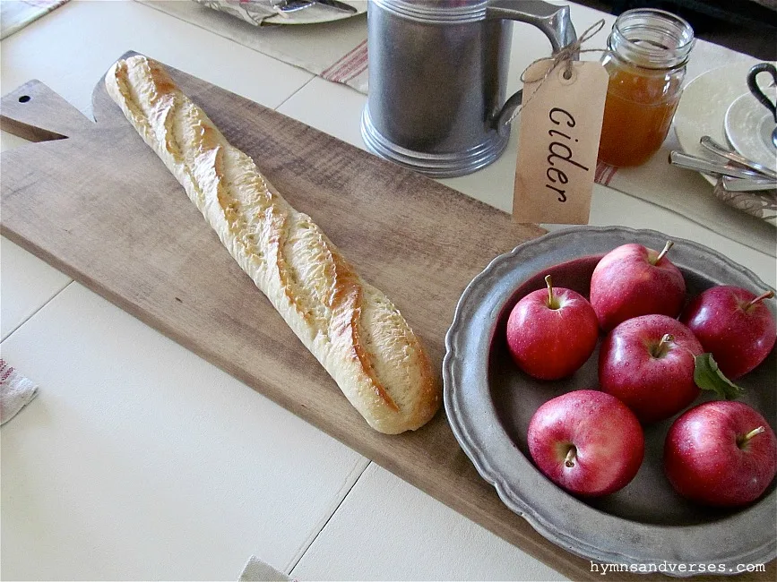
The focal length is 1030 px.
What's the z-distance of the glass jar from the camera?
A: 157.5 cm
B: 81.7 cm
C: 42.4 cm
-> B
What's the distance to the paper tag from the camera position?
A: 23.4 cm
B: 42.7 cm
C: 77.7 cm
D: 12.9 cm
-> C
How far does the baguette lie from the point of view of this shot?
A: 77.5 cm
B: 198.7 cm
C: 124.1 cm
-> A
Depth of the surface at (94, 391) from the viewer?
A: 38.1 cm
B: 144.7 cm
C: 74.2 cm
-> C
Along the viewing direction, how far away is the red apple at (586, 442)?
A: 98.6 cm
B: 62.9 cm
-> B
